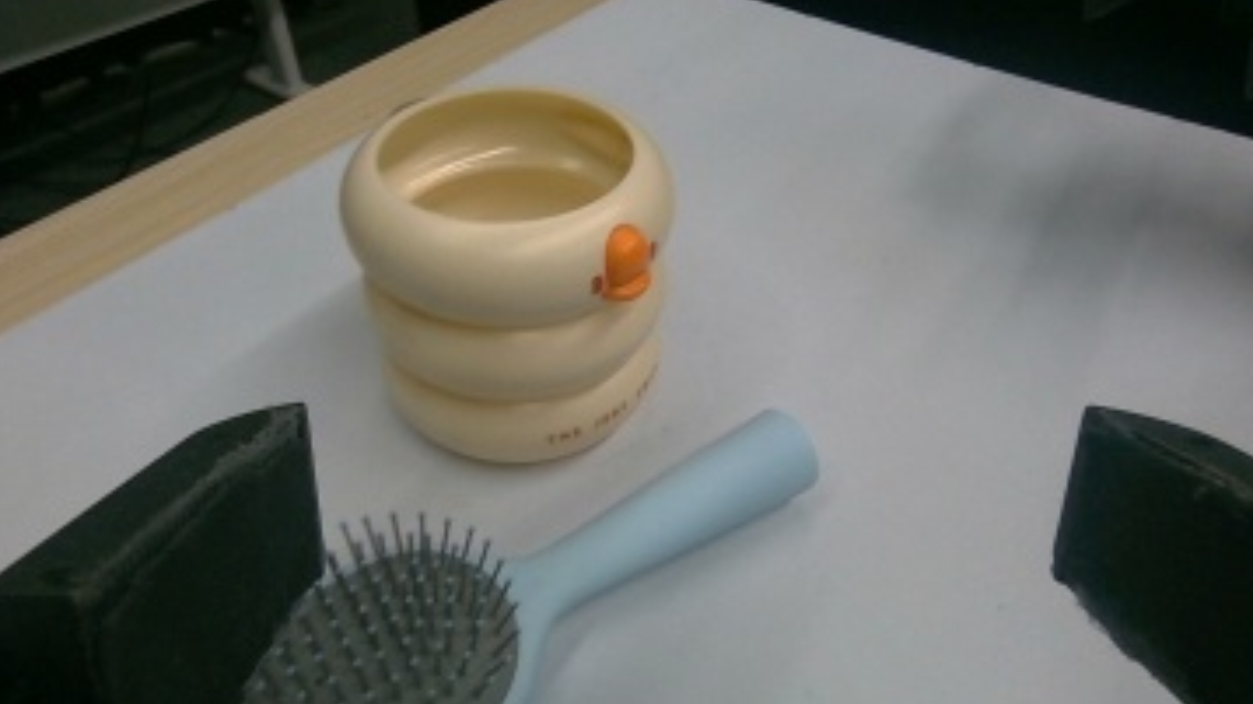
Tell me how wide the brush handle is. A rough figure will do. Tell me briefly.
roughly 23 millimeters

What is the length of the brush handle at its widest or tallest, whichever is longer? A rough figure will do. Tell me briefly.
Best guess, 106 millimeters.

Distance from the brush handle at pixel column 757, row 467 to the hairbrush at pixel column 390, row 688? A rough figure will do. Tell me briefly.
Looks like 128 millimeters.

